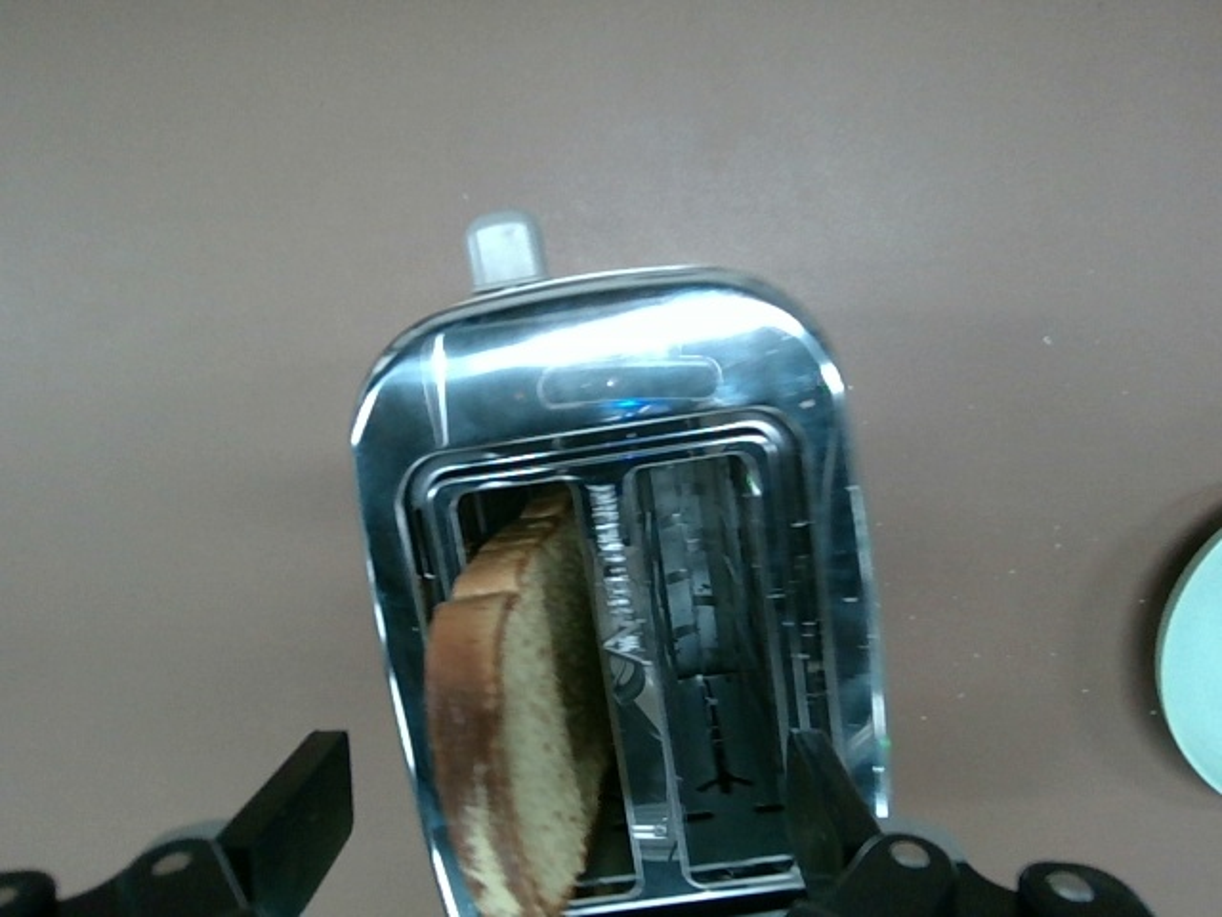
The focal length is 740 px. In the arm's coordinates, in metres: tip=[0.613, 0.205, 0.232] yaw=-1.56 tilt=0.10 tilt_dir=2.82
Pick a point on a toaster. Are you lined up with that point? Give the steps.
Toaster: at (673, 396)
Going straight down, the gripper lands at: (590, 632)
Error right in the image ≈ 0.025 m
Error up in the image ≈ 0.072 m
Image right, in the arm's axes = (cos(yaw), sin(yaw)) = (cos(-1.56), sin(-1.56)) = (0.011, -1.000)
Image up, in the arm's axes = (-sin(yaw), cos(yaw)) = (1.000, 0.011)
Move = error right × image right + error up × image up = 0.025 × (0.011, -1.000) + 0.072 × (1.000, 0.011) = (0.072, -0.024) m
New position = tip + move = (0.613, 0.205) + (0.072, -0.024) = (0.685, 0.181) m
Distance to move = √(0.072² + (-0.024)²) = 0.076 m
Lined up (within 0.02 m)? 0.076 ≥ 0.02, so no
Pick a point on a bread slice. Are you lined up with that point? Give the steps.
Bread slice: at (520, 734)
Going straight down, the gripper lands at: (590, 632)
Error right in the image ≈ -0.018 m
Error up in the image ≈ -0.019 m
Image right, in the arm's axes = (cos(yaw), sin(yaw)) = (cos(-1.56), sin(-1.56)) = (0.011, -1.000)
Image up, in the arm's axes = (-sin(yaw), cos(yaw)) = (1.000, 0.011)
Move = error right × image right + error up × image up = -0.018 × (0.011, -1.000) + (-0.019) × (1.000, 0.011) = (-0.019, 0.018) m
New position = tip + move = (0.613, 0.205) + (-0.019, 0.018) = (0.594, 0.223) m
Distance to move = √((-0.019)² + 0.018²) = 0.026 m
Lined up (within 0.02 m)? 0.026 ≥ 0.02, so no
